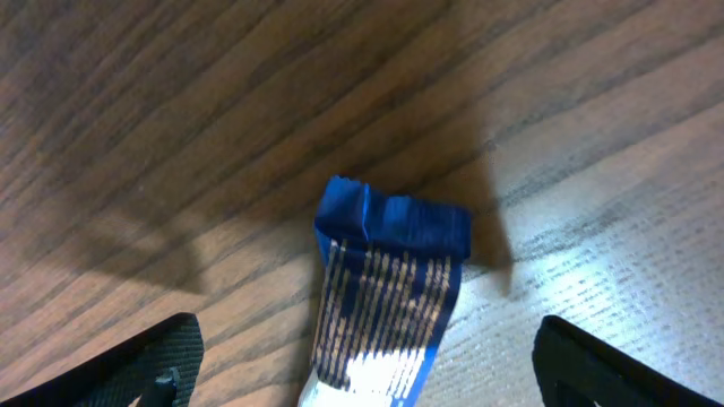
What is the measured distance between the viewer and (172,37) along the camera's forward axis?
0.268ft

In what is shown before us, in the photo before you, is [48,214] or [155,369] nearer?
[155,369]

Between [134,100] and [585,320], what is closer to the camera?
[134,100]

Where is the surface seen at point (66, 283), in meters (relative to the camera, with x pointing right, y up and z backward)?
(-0.088, -0.024, -0.108)

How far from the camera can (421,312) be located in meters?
0.085

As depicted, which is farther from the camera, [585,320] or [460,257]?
[585,320]

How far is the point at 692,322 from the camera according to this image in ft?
0.355

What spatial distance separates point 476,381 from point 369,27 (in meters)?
0.109

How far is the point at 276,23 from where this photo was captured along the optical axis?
3.16 inches

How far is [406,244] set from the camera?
8.6 centimetres

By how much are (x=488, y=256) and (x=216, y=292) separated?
0.258 ft

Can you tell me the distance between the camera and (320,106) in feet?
0.284

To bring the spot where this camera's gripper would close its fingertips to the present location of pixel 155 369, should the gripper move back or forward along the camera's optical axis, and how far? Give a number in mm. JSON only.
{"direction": "back", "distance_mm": 19}

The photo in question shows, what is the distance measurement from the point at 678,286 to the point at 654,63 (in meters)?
0.064

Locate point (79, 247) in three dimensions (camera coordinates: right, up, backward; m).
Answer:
(-0.080, -0.012, -0.103)

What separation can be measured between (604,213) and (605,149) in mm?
17

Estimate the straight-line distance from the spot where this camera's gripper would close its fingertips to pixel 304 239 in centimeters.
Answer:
2.9

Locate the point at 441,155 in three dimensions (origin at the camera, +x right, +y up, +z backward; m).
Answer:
(0.019, 0.012, -0.091)

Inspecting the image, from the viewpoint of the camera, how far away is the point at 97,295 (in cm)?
10.9

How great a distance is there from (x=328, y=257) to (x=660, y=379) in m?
0.065

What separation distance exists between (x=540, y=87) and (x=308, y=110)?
0.177ft

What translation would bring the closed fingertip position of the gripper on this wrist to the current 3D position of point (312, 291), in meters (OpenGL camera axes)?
(-0.014, 0.008, -0.011)

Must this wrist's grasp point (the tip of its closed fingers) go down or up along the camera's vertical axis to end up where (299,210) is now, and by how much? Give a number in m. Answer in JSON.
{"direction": "up", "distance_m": 0.032}

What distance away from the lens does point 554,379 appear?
0.086m

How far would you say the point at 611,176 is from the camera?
0.092 meters
